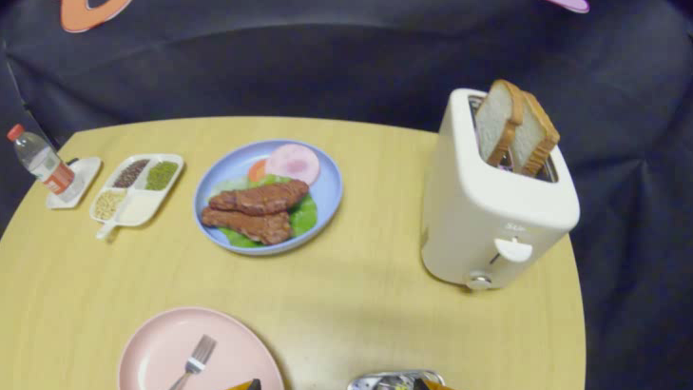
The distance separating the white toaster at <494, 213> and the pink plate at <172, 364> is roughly 14.6 inches.
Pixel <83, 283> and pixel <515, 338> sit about 24.1 inches from each other.
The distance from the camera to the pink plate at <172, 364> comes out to 9.8 inches.
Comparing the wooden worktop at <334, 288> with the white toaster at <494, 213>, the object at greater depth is the wooden worktop.
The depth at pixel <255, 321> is 11.8 inches.
